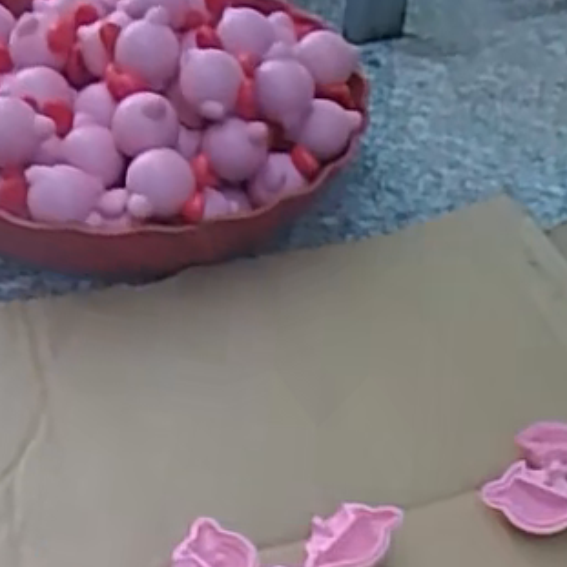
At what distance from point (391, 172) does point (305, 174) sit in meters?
0.096

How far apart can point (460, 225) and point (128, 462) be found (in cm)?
20.6

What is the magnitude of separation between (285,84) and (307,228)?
0.073 metres

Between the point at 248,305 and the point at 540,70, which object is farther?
the point at 540,70

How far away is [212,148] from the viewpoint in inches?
17.74

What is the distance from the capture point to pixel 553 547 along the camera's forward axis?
36.5 centimetres

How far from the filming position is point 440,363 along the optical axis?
0.433m

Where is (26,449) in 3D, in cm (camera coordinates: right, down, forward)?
(-10.0, 6.4, 39.1)

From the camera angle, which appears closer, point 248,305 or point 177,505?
point 177,505

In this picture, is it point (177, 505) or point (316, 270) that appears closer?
point (177, 505)

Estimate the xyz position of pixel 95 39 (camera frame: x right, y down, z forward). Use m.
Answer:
(-0.086, -0.112, 0.477)

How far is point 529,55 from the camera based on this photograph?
2.096 feet

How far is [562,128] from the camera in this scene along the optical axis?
58.5cm

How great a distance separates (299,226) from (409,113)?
13.3 cm

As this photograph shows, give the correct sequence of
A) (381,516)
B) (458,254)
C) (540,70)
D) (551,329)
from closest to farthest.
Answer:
(381,516) < (551,329) < (458,254) < (540,70)

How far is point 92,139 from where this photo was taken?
46.0 cm

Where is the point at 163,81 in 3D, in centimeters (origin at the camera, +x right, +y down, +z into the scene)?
(-5.4, -9.0, 46.2)

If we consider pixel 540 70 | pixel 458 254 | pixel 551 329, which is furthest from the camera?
pixel 540 70

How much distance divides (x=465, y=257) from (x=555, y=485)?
137 mm

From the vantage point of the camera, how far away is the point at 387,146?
0.571 meters

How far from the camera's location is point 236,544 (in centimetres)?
35.1

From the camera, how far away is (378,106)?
1.940 feet

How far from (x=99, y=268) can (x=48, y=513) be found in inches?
4.88
